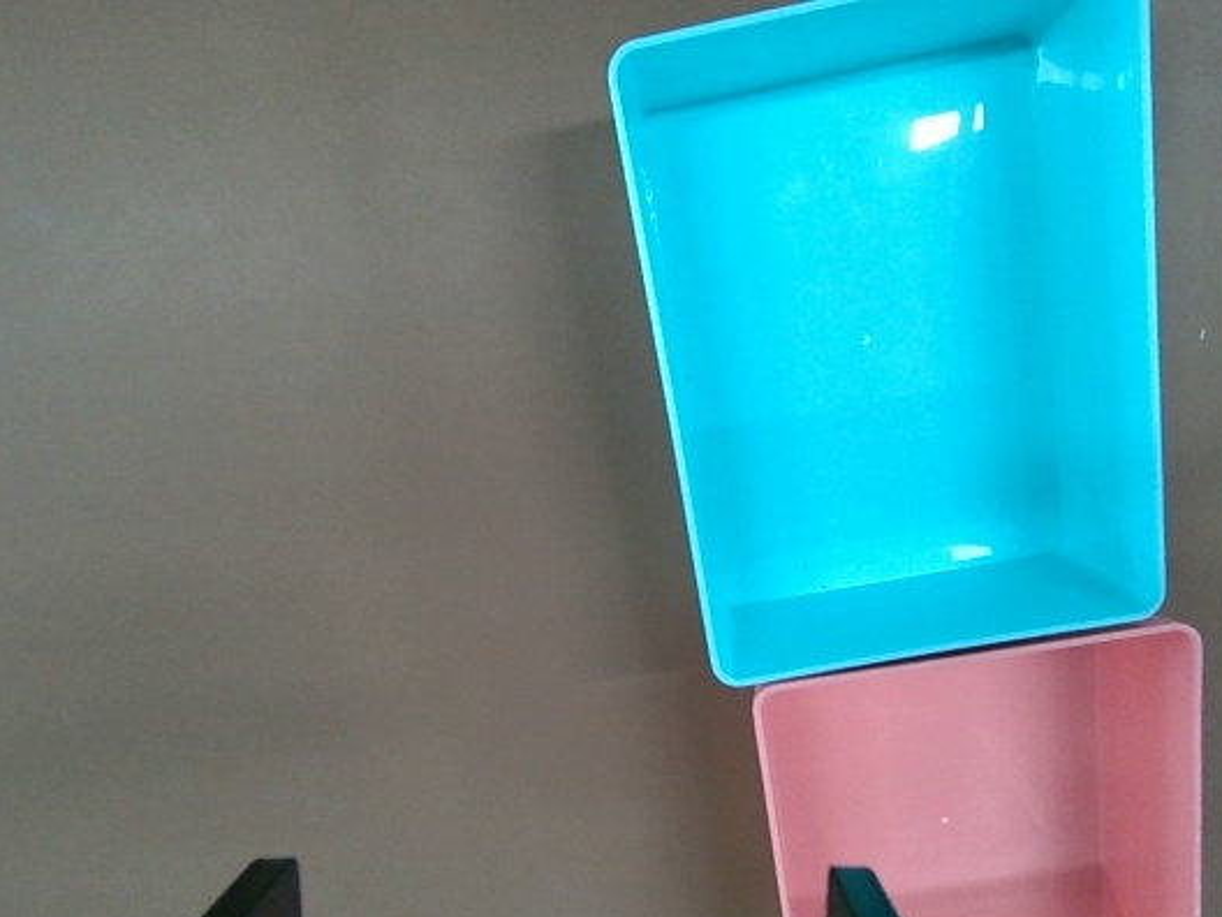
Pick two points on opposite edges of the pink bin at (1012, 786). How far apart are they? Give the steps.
True size ≈ 25.7 cm
Edge pixels: (781, 887), (1198, 828)
Size in pixels = √((1198 − 781)² + (887 − 828)²) = 421 px
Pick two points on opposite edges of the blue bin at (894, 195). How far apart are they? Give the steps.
True size ≈ 25.7 cm
Edge pixels: (660, 363), (1153, 282)
Size in pixels = √((1153 − 660)² + (363 − 282)²) = 500 px
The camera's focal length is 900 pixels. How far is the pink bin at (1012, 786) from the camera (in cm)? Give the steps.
Depth = focal length × true size ÷ size in pixels = 900 × 25.7 ÷ 421 = 54.9 cm
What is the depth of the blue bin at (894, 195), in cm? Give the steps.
Depth = focal length × true size ÷ size in pixels = 900 × 25.7 ÷ 500 = 46.3 cm
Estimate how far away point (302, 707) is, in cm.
60.5
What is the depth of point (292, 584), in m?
0.58
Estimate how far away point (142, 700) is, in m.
0.61
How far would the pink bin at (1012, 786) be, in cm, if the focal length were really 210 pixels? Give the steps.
Depth = focal length × true size ÷ size in pixels = 210 × 25.7 ÷ 421 = 12.8 cm
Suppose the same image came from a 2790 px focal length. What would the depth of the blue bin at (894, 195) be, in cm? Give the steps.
Depth = focal length × true size ÷ size in pixels = 2790 × 25.7 ÷ 500 = 143.4 cm
